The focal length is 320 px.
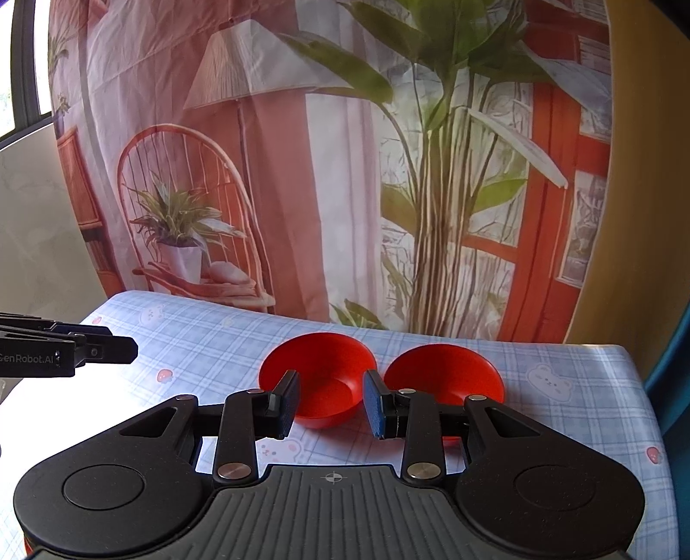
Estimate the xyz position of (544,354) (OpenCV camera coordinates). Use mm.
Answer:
(286, 72, 357)

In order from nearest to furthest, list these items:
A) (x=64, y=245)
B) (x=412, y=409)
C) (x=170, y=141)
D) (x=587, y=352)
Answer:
(x=412, y=409), (x=587, y=352), (x=170, y=141), (x=64, y=245)

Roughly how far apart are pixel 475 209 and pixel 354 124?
187 millimetres

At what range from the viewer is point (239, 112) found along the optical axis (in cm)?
40.7

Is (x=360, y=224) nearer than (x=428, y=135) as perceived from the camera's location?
No

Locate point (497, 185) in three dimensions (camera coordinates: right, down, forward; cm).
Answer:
(20.2, -13.8, 33.4)

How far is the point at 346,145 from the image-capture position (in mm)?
388

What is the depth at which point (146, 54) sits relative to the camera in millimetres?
387

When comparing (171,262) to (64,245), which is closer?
(171,262)

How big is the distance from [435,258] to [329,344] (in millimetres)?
195

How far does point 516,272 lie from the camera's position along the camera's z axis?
37.6cm

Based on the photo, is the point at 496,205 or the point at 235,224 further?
the point at 235,224

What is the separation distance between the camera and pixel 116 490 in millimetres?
43

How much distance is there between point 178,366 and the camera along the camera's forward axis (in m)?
0.405

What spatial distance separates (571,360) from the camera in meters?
0.336

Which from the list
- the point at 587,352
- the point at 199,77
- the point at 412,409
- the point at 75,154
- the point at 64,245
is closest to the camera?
the point at 412,409

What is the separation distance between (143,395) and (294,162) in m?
0.380

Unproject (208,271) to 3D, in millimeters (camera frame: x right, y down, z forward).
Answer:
(-245, -59, 622)

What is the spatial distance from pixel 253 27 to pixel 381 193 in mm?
308

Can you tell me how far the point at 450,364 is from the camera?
321 mm

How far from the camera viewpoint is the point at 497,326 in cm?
42.8

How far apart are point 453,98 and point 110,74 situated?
66.6 cm

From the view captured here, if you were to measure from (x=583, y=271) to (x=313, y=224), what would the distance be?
39.9cm
